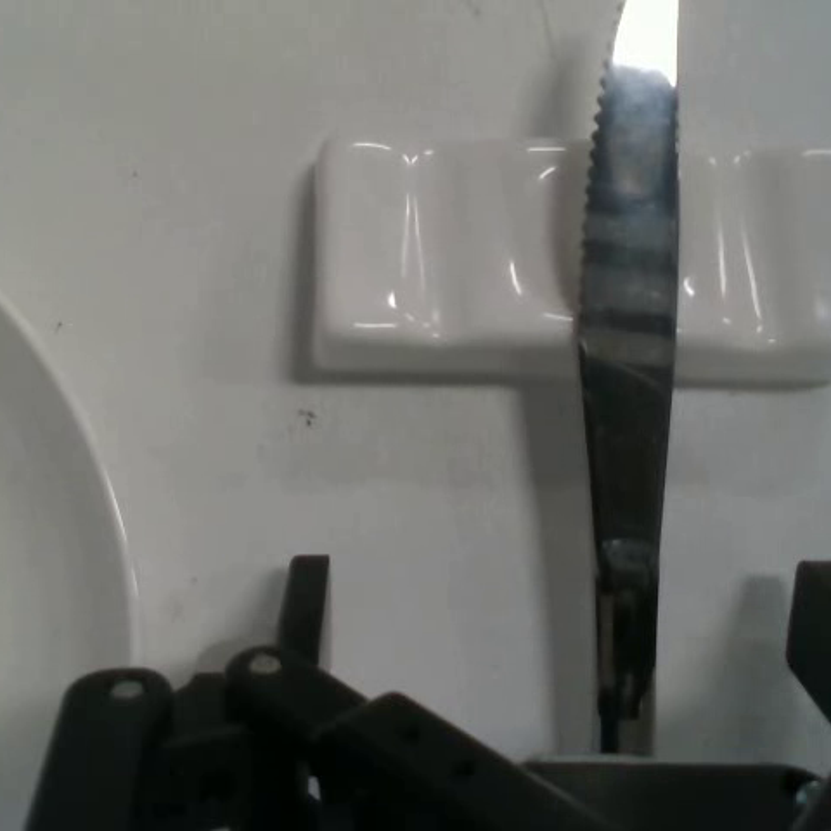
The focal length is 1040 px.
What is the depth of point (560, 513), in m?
0.204
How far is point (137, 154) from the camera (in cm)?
21.0
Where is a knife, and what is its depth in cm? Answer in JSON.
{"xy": [631, 232], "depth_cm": 18.6}
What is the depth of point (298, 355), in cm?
20.6
